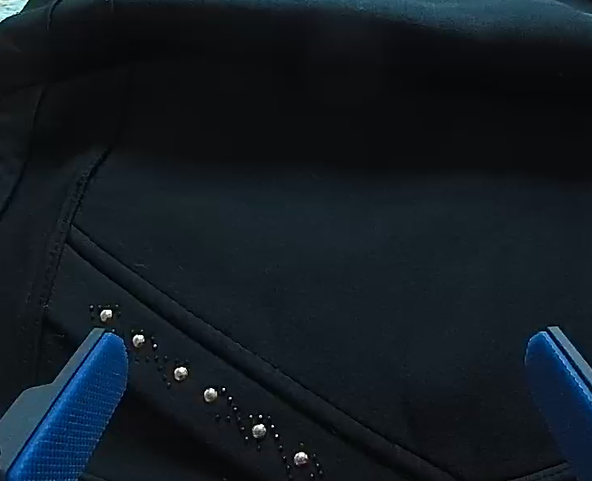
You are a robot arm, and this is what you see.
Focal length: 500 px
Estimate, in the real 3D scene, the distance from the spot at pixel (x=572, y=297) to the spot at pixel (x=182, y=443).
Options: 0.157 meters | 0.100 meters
0.157 meters
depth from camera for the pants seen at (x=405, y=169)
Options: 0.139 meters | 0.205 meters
0.205 meters
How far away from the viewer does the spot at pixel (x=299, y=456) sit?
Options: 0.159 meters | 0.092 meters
0.159 meters
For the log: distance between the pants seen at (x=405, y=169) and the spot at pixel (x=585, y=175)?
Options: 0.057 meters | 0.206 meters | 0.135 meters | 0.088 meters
0.088 meters
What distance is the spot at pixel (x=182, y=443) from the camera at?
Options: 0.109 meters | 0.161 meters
0.161 meters
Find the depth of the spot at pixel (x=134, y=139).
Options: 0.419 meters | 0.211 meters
0.211 meters
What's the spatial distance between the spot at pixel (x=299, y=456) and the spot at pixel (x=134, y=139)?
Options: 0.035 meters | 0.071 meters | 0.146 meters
0.146 meters
